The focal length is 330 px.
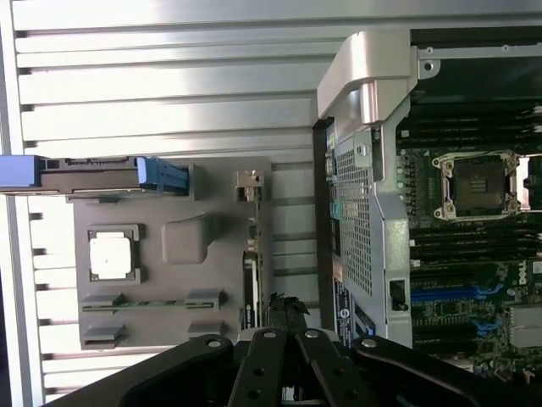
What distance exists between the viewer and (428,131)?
0.359 metres

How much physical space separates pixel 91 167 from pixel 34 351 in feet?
0.951

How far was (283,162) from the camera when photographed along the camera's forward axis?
0.376 m

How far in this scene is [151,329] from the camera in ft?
1.213

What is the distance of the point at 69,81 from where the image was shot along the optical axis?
0.367 m

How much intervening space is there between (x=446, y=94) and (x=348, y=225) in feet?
0.578

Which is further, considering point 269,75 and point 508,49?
point 269,75

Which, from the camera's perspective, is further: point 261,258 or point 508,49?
point 261,258

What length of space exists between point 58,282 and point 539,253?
534 mm

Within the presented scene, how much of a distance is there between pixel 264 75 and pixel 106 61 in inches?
6.95

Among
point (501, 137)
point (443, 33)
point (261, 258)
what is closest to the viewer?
point (443, 33)

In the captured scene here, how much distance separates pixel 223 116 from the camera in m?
0.372

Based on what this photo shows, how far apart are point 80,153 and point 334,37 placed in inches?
12.32

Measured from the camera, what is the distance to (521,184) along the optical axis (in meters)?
0.356

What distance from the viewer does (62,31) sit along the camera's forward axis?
366 mm

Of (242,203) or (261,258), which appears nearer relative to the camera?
(261,258)

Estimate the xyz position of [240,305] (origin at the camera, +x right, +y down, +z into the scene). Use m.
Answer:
(-0.033, 0.110, 0.374)

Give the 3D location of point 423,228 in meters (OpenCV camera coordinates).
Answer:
(0.166, 0.023, 0.362)

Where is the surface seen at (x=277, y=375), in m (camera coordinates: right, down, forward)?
(0.002, 0.042, 0.083)

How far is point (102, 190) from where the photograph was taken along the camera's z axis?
0.713ft

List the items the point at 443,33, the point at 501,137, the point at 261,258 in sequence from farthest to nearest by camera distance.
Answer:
the point at 501,137
the point at 261,258
the point at 443,33

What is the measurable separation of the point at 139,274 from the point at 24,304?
14.3 centimetres

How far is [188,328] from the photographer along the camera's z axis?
37.0 centimetres
